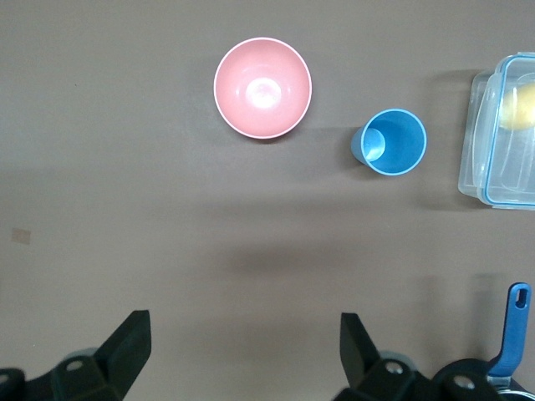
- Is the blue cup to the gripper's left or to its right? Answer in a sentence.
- The answer is right.
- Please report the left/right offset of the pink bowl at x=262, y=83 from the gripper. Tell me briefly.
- For the pink bowl: 0.4 cm right.
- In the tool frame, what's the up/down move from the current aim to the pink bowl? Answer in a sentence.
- That's 19.9 cm up, gripper frame.
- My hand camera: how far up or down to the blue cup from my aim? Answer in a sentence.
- Jog 10.9 cm up.
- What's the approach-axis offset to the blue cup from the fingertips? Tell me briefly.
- Looks like 33.6 cm.
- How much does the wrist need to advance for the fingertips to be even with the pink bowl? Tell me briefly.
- 34.3 cm or so.
